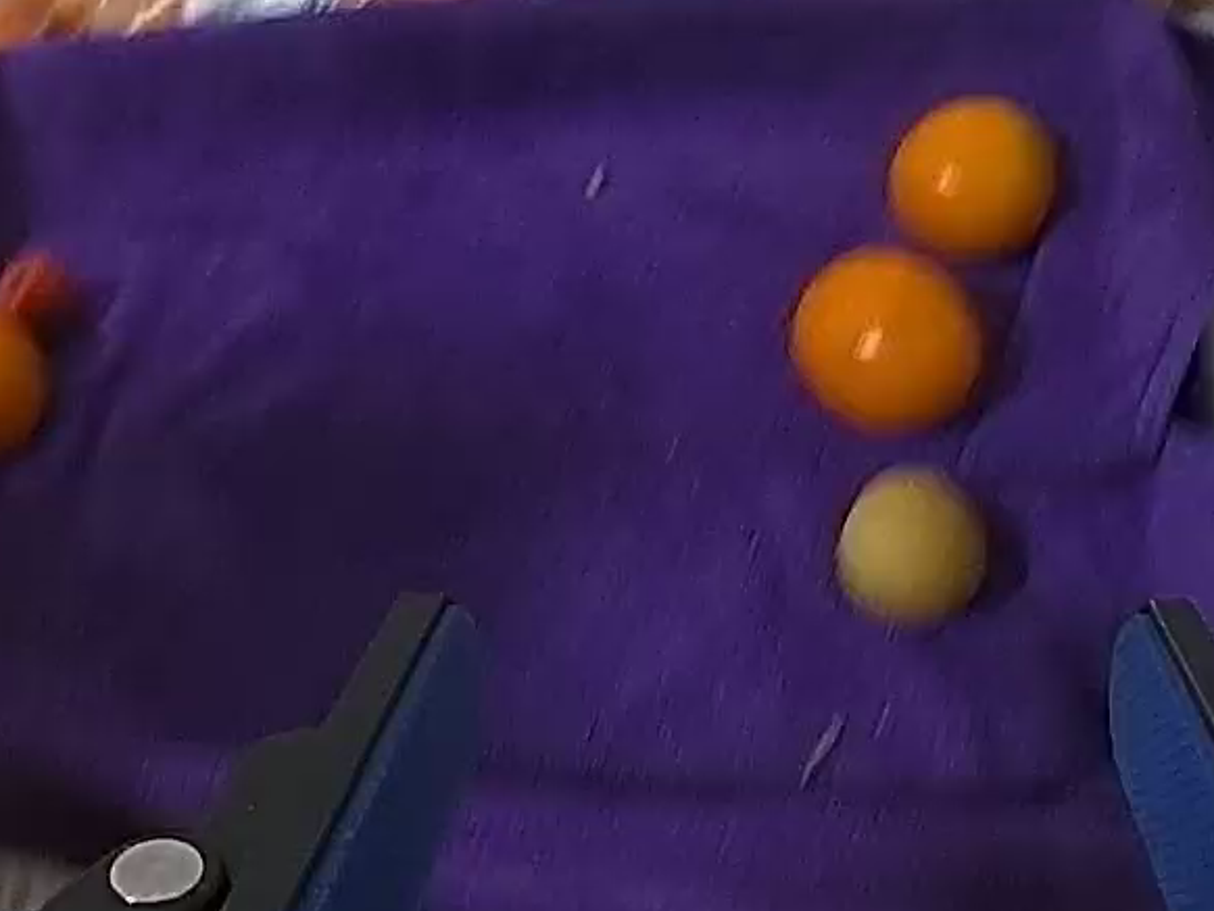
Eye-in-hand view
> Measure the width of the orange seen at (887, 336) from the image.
Around 3.5cm
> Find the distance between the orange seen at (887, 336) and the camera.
Around 23.1cm
